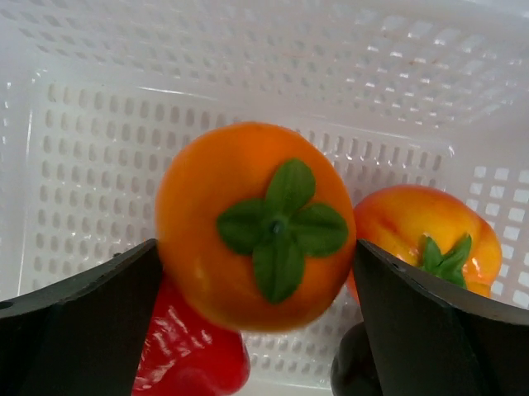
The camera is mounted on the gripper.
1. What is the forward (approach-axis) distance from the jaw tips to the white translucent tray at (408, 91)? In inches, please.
Around 2.7 inches to go.
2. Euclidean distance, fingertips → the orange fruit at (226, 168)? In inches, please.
About 1.9 inches.
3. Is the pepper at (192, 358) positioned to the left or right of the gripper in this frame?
Left, I think.
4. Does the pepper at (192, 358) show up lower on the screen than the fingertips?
Yes.
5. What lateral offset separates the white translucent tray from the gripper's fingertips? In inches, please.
3.1 inches right, approximately.
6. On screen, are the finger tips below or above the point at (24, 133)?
The finger tips appear below the point at (24, 133) in the picture.
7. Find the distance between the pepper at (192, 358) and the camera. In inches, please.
It's 5.8 inches away.
